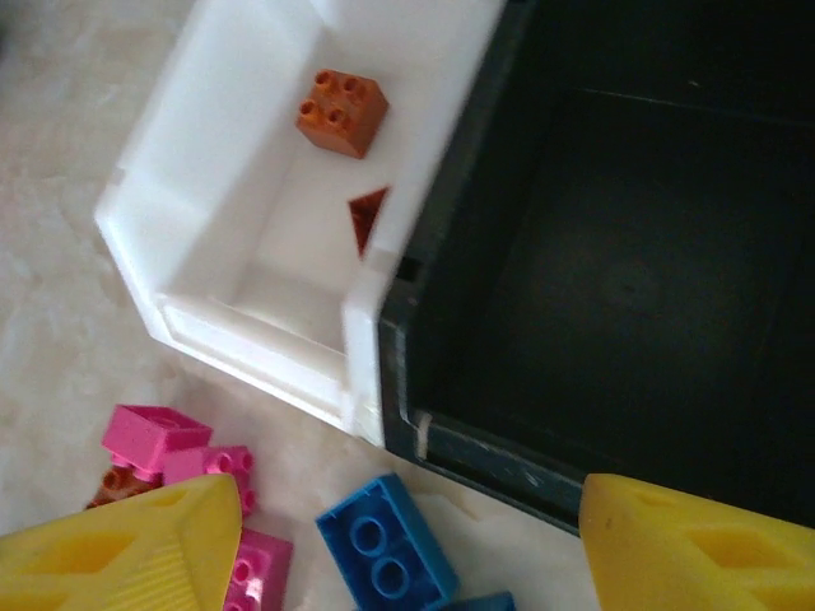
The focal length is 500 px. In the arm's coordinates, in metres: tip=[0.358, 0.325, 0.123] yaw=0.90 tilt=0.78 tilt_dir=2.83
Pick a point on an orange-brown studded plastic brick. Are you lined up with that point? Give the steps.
Orange-brown studded plastic brick: at (120, 484)
Spot straight below the gripper: (486, 477)
Error right in the image ~ -0.165 m
Error up in the image ~ -0.006 m
Image right, in the arm's axes = (cos(yaw), sin(yaw)) = (cos(0.90), sin(0.90)) = (0.622, 0.783)
Image up, in the arm's axes = (-sin(yaw), cos(yaw)) = (-0.783, 0.622)
Move = error right * image right + error up * image up = -0.165 * (0.622, 0.783) + (-0.006) * (-0.783, 0.622) = (-0.098, -0.133) m
Goal = tip + move = (0.358, 0.325) + (-0.098, -0.133) = (0.260, 0.192) m
Distance to move = sqrt((-0.098)**2 + (-0.133)**2) = 0.165 m
Lined up (within 0.02 m)? 0.165 >= 0.02, so no
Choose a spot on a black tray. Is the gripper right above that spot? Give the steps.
Black tray: at (599, 308)
Spot straight below the gripper: (486, 477)
Error right in the image ~ 0.041 m
Error up in the image ~ 0.062 m
Image right, in the arm's axes = (cos(yaw), sin(yaw)) = (cos(0.90), sin(0.90)) = (0.622, 0.783)
Image up, in the arm's axes = (-sin(yaw), cos(yaw)) = (-0.783, 0.622)
Move = error right * image right + error up * image up = 0.041 * (0.622, 0.783) + 0.062 * (-0.783, 0.622) = (-0.023, 0.071) m
Goal = tip + move = (0.358, 0.325) + (-0.023, 0.071) = (0.335, 0.396) m
Distance to move = sqrt((-0.023)**2 + 0.071**2) = 0.075 m
Lined up (within 0.02 m)? 0.075 >= 0.02, so no
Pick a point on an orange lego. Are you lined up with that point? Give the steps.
Orange lego: at (344, 108)
Spot straight below the gripper: (486, 477)
Error right in the image ~ -0.057 m
Error up in the image ~ 0.157 m
Image right, in the arm's axes = (cos(yaw), sin(yaw)) = (cos(0.90), sin(0.90)) = (0.622, 0.783)
Image up, in the arm's axes = (-sin(yaw), cos(yaw)) = (-0.783, 0.622)
Move = error right * image right + error up * image up = -0.057 * (0.622, 0.783) + 0.157 * (-0.783, 0.622) = (-0.158, 0.053) m
Goal = tip + move = (0.358, 0.325) + (-0.158, 0.053) = (0.200, 0.378) m
Distance to move = sqrt((-0.158)**2 + 0.053**2) = 0.167 m
Lined up (within 0.02 m)? 0.167 >= 0.02, so no
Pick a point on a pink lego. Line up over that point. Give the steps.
Pink lego: at (143, 432)
Spot straight below the gripper: (486, 477)
Error right in the image ~ -0.147 m
Error up in the image ~ 0.016 m
Image right, in the arm's axes = (cos(yaw), sin(yaw)) = (cos(0.90), sin(0.90)) = (0.622, 0.783)
Image up, in the arm's axes = (-sin(yaw), cos(yaw)) = (-0.783, 0.622)
Move = error right * image right + error up * image up = -0.147 * (0.622, 0.783) + 0.016 * (-0.783, 0.622) = (-0.104, -0.105) m
Goal = tip + move = (0.358, 0.325) + (-0.104, -0.105) = (0.254, 0.220) m
Distance to move = sqrt((-0.104)**2 + (-0.105)**2) = 0.148 m
Already lined up (within 0.02 m)? 0.148 >= 0.02, so no
